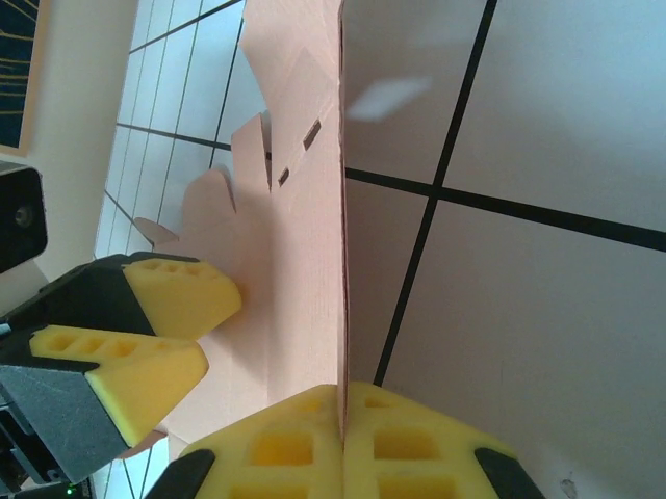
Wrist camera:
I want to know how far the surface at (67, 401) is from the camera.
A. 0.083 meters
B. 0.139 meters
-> B
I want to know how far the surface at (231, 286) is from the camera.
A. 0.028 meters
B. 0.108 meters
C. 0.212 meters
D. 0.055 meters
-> C
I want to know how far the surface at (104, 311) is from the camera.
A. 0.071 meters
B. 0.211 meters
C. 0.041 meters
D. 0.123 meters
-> B
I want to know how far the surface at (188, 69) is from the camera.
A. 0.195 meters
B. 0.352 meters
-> B
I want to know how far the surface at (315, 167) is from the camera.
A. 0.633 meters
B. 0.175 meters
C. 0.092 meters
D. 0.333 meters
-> B
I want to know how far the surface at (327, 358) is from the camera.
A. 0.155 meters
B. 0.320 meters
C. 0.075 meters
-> A
